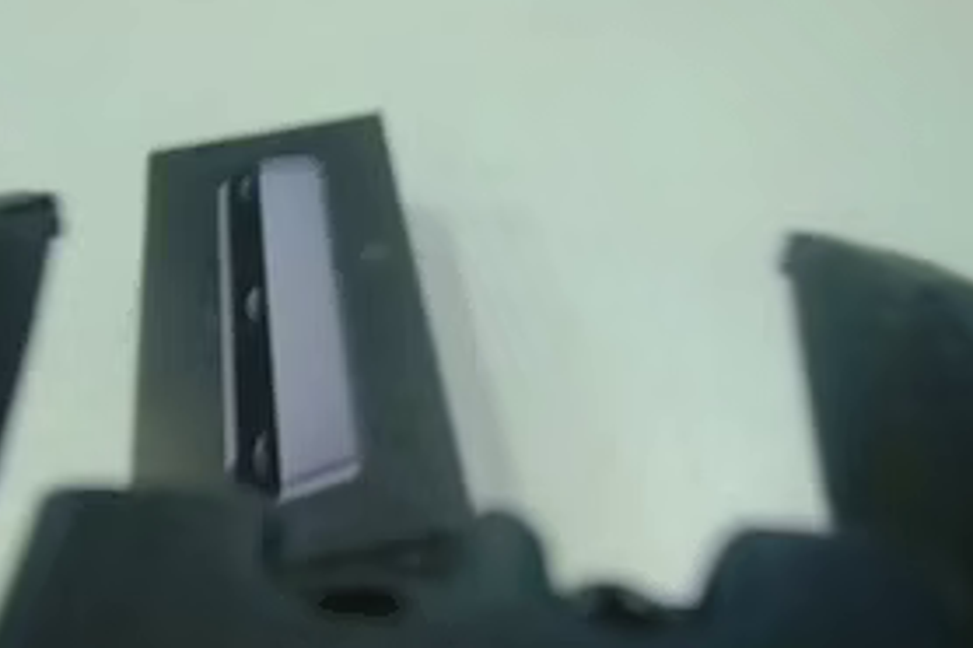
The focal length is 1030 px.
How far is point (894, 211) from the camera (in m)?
0.227
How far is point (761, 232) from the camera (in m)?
0.226
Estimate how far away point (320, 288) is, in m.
0.195
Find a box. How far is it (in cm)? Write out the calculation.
Location: (292, 387)
Edge pixels: (138, 378), (428, 328)
Apparent span = sqrt((428 - 138)^2 + (378 - 328)^2) = 294 px
Real span ≈ 5.3 cm
Distance = focal length * real span / apparent span = 1030 * 5.3 / 294 = 18.6 cm
